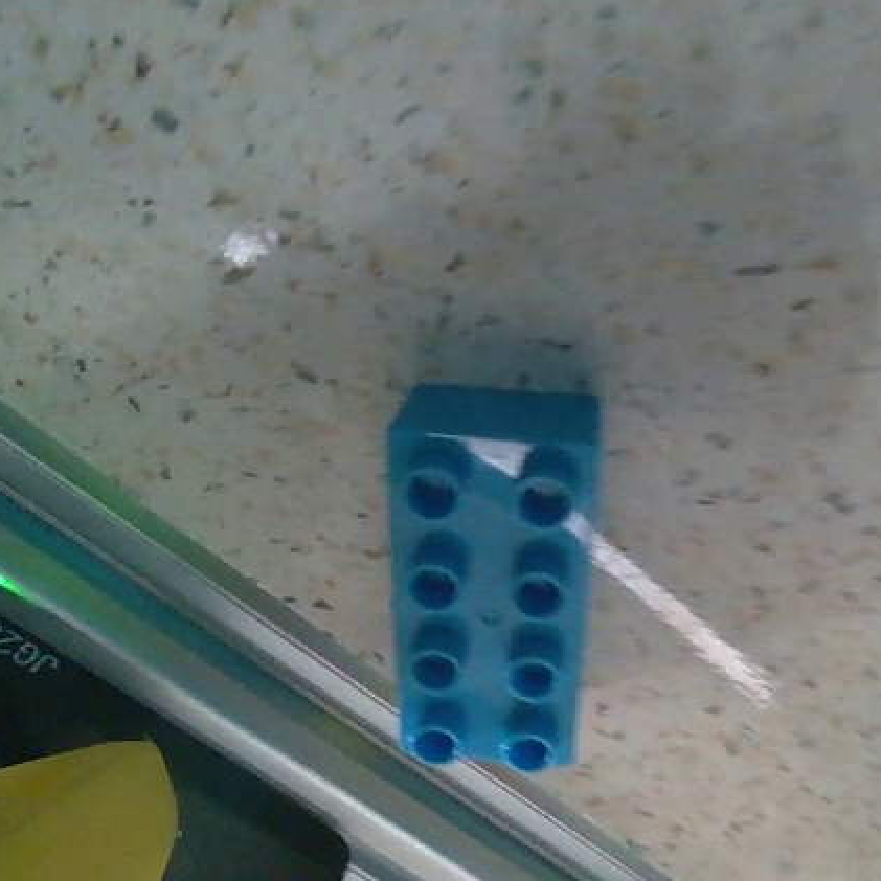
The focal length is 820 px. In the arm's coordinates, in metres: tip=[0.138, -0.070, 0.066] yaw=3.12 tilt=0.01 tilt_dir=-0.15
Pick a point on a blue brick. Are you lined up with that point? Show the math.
Blue brick: at (499, 576)
Where the gripper would land: (572, 602)
Gap right in the image ≈ -0.012 m
Gap up in the image ≈ 0.003 m
Image right, in the arm's axes = (cos(yaw), sin(yaw)) = (cos(3.12), sin(3.12)) = (-1.000, 0.022)
Image up, in the arm's axes = (-sin(yaw), cos(yaw)) = (-0.022, -1.000)
Move = gap right × image right + gap up × image up = -0.012 × (-1.000, 0.022) + 0.003 × (-0.022, -1.000) = (0.012, -0.003) m
New position = tip + move = (0.138, -0.070) + (0.012, -0.003) = (0.150, -0.073) m
Length of the move = √(0.012² + (-0.003)²) = 0.012 m
Lined up (within 0.02 m)? 0.012 < 0.02, so yes
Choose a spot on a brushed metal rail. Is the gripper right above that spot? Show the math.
Brushed metal rail: at (206, 622)
Where the gripper would land: (572, 602)
Gap right in the image ≈ -0.075 m
Gap up in the image ≈ -0.024 m
Image right, in the arm's axes = (cos(yaw), sin(yaw)) = (cos(3.12), sin(3.12)) = (-1.000, 0.022)
Image up, in the arm's axes = (-sin(yaw), cos(yaw)) = (-0.022, -1.000)
Move = gap right × image right + gap up × image up = -0.075 × (-1.000, 0.022) + (-0.024) × (-0.022, -1.000) = (0.076, 0.022) m
New position = tip + move = (0.138, -0.070) + (0.076, 0.022) = (0.214, -0.048) m
Length of the move = √(0.076² + 0.022²) = 0.079 m
Lined up (within 0.02 m)? 0.079 ≥ 0.02, so no
